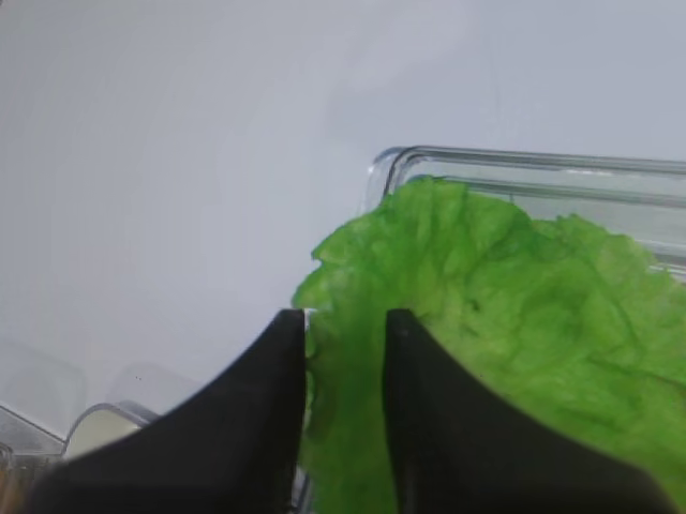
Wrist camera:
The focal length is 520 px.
the point at (133, 139) rearward offset from the lettuce at (504, 321) (centimeters):
20
viewer distance to the point at (416, 288) (centimeters):
16
the point at (342, 262) to the lettuce at (504, 321) dist (centimeters):
6
the point at (546, 71) distance to camera (centimeters):
23
the point at (342, 262) depth value (centimeters):
14
